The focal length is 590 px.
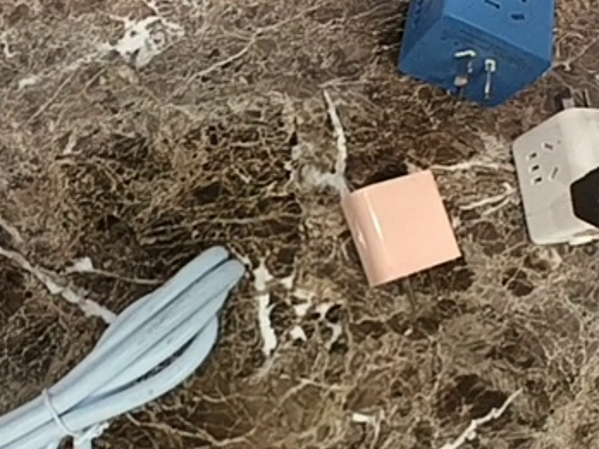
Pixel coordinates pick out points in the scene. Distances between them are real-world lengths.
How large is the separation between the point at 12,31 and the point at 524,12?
24.4cm

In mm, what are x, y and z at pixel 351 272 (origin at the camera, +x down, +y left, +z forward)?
(22, -24, 271)

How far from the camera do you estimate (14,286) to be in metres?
0.236

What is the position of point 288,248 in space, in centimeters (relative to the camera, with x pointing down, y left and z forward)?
(1.1, 0.5, 26.7)

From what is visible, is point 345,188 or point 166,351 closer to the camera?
point 166,351

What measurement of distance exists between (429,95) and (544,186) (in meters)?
0.076

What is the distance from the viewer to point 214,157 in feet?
0.879

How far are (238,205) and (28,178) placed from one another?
9.7 cm

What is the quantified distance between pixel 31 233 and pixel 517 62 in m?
0.234

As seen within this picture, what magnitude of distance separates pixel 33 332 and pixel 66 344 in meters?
0.016

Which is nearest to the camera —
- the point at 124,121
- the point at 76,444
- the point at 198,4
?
the point at 76,444

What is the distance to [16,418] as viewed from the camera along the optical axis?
189 mm

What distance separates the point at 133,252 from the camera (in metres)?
0.251

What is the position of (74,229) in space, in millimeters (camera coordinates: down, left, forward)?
(1, 98, 247)

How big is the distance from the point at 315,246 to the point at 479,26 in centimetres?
12.5

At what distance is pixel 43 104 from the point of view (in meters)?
0.255

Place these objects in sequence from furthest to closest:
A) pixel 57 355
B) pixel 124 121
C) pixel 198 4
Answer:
pixel 198 4, pixel 124 121, pixel 57 355

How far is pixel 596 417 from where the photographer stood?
28.6 centimetres

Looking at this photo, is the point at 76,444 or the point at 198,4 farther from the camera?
the point at 198,4

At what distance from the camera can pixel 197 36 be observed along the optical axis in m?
0.279

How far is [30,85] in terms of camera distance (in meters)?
0.256

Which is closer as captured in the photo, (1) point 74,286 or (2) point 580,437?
(1) point 74,286

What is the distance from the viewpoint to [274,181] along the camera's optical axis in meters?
0.272
